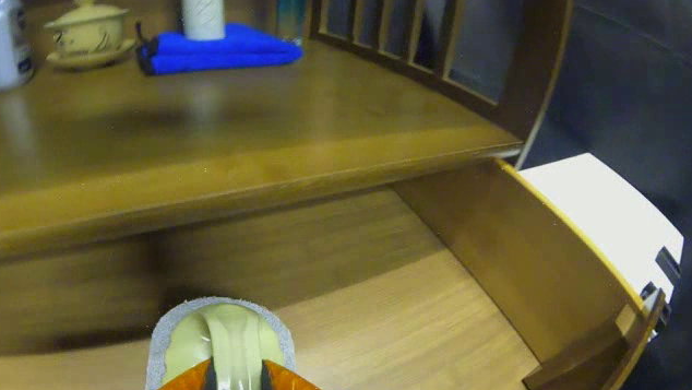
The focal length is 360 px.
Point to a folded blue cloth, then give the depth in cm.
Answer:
(217, 50), 26.1 cm

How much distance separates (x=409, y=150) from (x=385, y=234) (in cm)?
13.1

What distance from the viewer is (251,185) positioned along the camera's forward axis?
0.462ft

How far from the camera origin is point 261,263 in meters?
0.25

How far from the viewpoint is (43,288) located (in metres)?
0.17

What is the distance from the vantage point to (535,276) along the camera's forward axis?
0.778 feet

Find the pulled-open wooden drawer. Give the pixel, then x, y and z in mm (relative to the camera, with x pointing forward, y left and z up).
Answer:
(517, 271), at (252, -139, -63)

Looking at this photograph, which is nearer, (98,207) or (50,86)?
(98,207)

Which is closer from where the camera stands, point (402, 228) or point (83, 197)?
point (83, 197)

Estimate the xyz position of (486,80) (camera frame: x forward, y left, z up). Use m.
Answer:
(0.285, -0.131, 0.113)

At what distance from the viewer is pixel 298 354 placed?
19.6cm

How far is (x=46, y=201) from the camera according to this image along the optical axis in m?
0.10

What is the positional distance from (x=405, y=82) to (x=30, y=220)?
0.31m

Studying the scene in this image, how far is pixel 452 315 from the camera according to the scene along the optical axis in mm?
253

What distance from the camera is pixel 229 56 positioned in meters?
0.27

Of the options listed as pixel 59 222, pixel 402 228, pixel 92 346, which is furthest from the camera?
pixel 402 228

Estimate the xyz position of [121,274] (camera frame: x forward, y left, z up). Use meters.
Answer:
(0.202, 0.149, -0.063)

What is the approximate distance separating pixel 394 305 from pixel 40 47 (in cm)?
46.4

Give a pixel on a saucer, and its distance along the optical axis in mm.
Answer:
(91, 60), 229 mm

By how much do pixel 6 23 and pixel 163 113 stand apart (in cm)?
18.8
